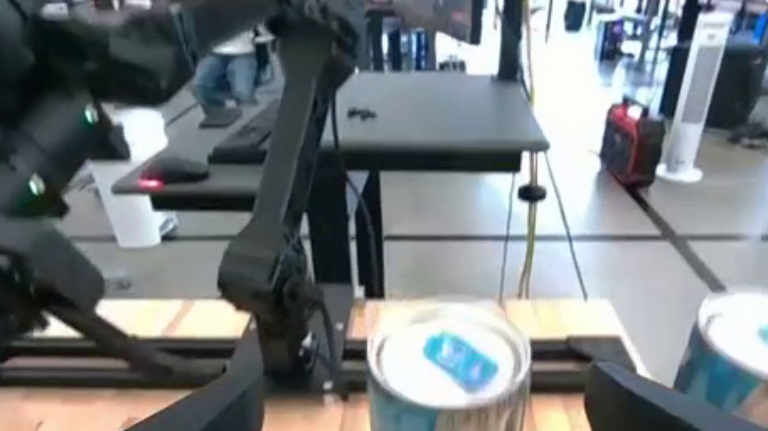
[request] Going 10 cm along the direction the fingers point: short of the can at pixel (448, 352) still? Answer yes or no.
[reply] no
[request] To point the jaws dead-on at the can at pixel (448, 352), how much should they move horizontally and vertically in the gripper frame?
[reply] right by 1.1 cm and down by 2.4 cm
